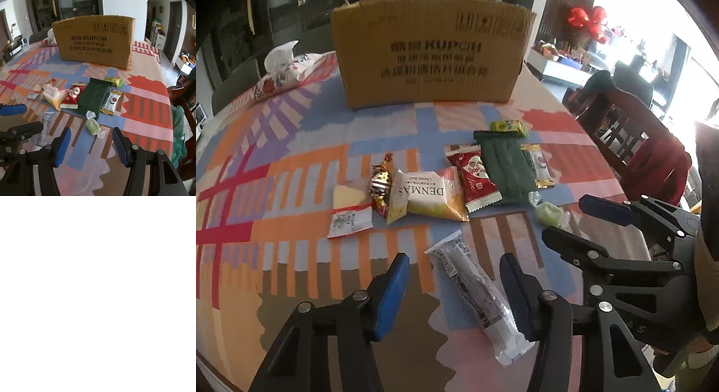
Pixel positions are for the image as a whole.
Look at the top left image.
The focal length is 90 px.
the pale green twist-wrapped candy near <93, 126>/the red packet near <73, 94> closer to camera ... The pale green twist-wrapped candy.
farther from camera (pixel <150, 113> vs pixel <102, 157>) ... Pixel <150, 113>.
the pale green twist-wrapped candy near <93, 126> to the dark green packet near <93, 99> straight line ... 2in.
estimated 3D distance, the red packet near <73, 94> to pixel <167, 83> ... 68in.
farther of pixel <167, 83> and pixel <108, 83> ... Pixel <167, 83>.
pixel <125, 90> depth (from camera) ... 8in.
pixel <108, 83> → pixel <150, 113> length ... 4in.
